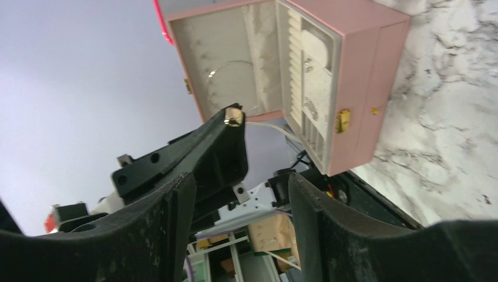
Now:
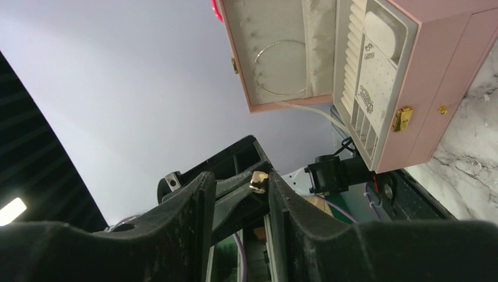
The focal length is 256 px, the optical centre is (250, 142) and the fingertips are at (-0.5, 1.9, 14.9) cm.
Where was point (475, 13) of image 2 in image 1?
[383, 27]
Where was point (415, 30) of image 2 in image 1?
[340, 41]
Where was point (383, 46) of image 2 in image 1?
[318, 58]
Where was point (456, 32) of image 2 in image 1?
[372, 42]
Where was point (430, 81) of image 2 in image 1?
[359, 85]
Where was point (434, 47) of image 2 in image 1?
[357, 55]
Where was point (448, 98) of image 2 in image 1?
[377, 100]
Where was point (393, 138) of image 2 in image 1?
[337, 139]
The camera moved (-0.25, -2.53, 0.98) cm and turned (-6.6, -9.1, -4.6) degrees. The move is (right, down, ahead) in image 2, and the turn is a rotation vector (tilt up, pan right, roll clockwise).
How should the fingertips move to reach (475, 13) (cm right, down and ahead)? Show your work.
Same point in image 1: (383, 27)
Lens distortion: small
With the camera's turn undone = (383, 27) rotated by (6.6, 9.1, 4.6) degrees = (463, -11)
Disparity in y = -11 − 13 = -24 px
Pixels from centre = -11 − 142 = -153 px
Depth = (focal length × move down − pixels from centre × move ahead) ÷ disparity = (256 × (-2.53) − (-153) × 0.98) ÷ (-24) = (-647.68 − (-149.94)) ÷ (-24) = -497.74 ÷ (-24) = 20.7 cm
Right of the camera ≈ 18.4 cm
Down from the camera ≈ -10.5 cm
Offset = (right, down, depth) − fingertips = (18.4, -10.5, 20.7) − (-0.5, 1.9, 14.9) = (18.9, -12.4, 5.8) cm
Would the fingertips close on that exact spot? no
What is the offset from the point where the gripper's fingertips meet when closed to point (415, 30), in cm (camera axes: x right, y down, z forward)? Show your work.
Same point in image 1: (340, 41)
Lens distortion: small
With the camera's turn undone = (340, 41) rotated by (6.6, 9.1, 4.6) degrees = (406, 6)
Disparity in y = 6 − 30 = -24 px
Pixels from centre = 6 − 142 = -136 px
Depth = (focal length × move down − pixels from centre × move ahead) ÷ disparity = (256 × (-2.53) − (-136) × 0.98) ÷ (-24) = (-647.68 − (-133.28)) ÷ (-24) = -514.4 ÷ (-24) = 21.4 cm
Right of the camera ≈ 14.0 cm
Down from the camera ≈ -9.5 cm
Offset = (right, down, depth) − fingertips = (14.0, -9.5, 21.4) − (-0.5, 1.9, 14.9) = (14.5, -11.4, 6.5) cm
Would the fingertips close on that exact spot? no
